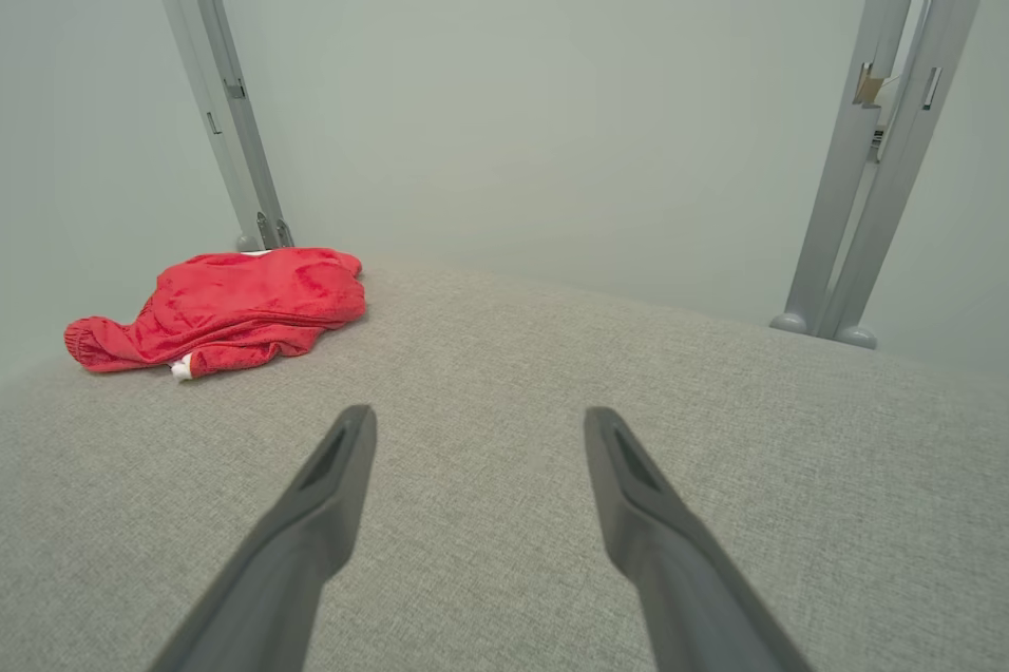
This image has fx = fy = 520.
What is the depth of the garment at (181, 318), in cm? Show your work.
Real size ≈ 23.2 cm
Endpoints: (65, 339), (363, 287)
Apparent size = √((363 - 65)² + (339 - 287)²) = 303 px
Depth = focal length × real size / apparent size = 520 × 23.2 / 303 = 39.8 cm
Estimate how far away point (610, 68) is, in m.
0.600
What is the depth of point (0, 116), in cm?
69.2
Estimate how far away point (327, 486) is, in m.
0.084
